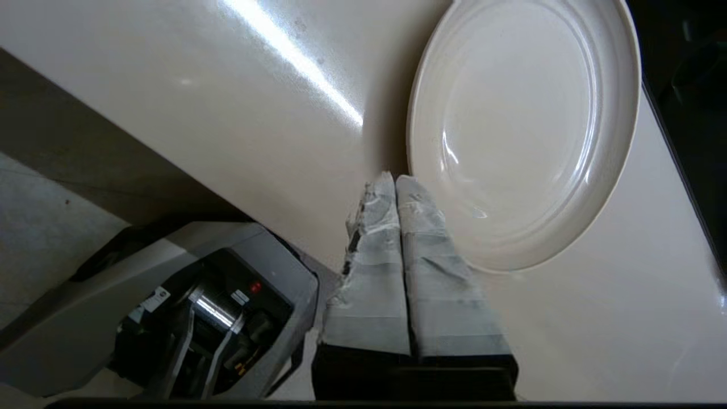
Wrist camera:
is point (132, 155) further away than 60 centimeters from cam
True or false?
Answer: true
is point (569, 109) further away than 20 centimeters from cam
True or false?
Answer: true
is point (47, 332) further away than 40 centimeters from cam
True or false?
Answer: true
is point (103, 88) further away than 10 centimeters from cam
True or false?
Answer: true
is point (258, 84) further away than 10 centimeters from cam
True or false?
Answer: true
is point (35, 171) further away than 40 centimeters from cam
True or false?
Answer: true
Camera-to-point (491, 76) range, in cm? Digits only.
Answer: 22.8
I'm wondering how far point (103, 88) is from point (491, 76). (Unit: cm) Digits only.
Answer: 20.3
